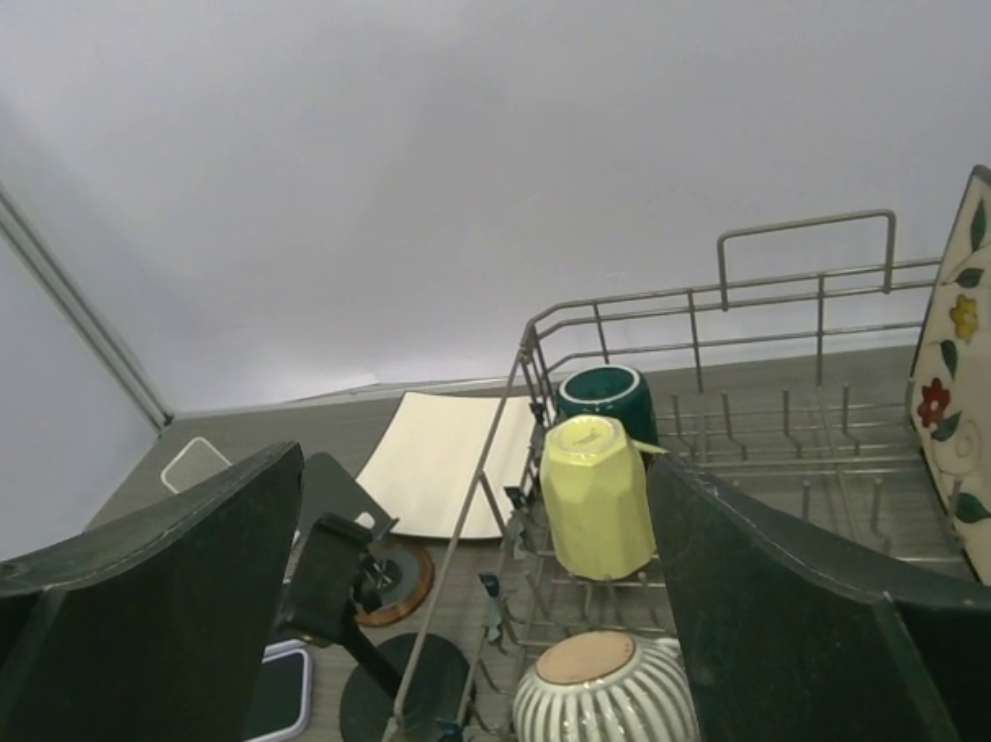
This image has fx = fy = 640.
<question>Which way is the black round-based phone stand at (435, 693) from the fingertips, left or right, and how far?</question>
<answer>left: 0.034 m</answer>
<question>What's the remaining forward stroke to the black round-based phone stand at (435, 693)?</question>
<answer>about 0.055 m</answer>
